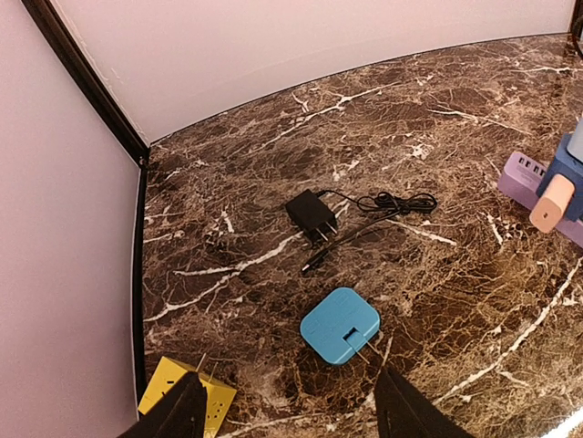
(1) how much further forward from fingertips to the black adapter
Use a full sentence.
Solution: The forward offset of the black adapter from the gripper's fingertips along the approach axis is 25.3 centimeters.
(2) Check whether the yellow plug sits less than 40 centimeters away from the jaw tips.
Solution: Yes.
(3) How much do the fingers need to go left or right to get in line with the black adapter? Use a full sentence.
Solution: The sideways correction needed to align the end effector with the black adapter is 2.1 centimeters right.
